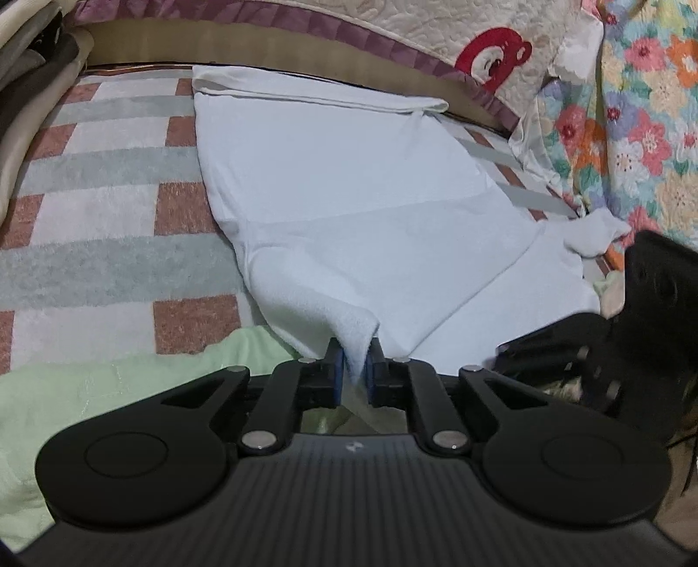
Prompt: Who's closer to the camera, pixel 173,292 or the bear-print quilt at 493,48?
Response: Pixel 173,292 is the nearer one.

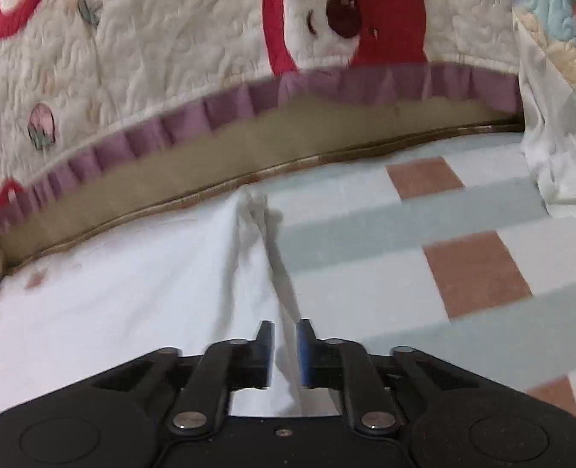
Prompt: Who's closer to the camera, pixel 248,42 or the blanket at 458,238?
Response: The blanket at 458,238 is the nearer one.

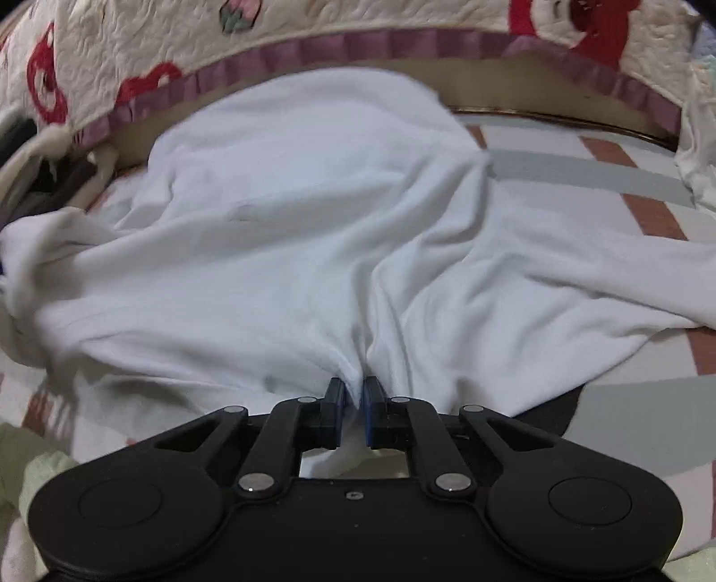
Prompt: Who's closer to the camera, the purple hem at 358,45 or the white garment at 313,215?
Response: The white garment is the nearer one.

